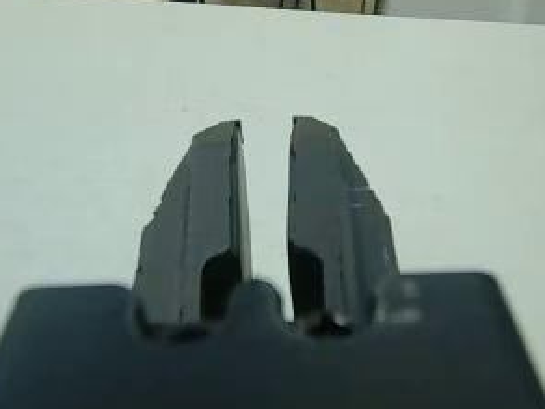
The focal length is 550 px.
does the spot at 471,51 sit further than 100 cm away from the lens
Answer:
No.
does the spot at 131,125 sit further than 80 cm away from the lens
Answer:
No.
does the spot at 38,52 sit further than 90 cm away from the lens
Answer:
No.
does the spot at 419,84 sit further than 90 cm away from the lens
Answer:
No.
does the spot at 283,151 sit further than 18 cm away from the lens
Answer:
Yes.
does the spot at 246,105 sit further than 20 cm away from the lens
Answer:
Yes.
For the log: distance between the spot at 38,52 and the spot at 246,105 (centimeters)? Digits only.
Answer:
19.9
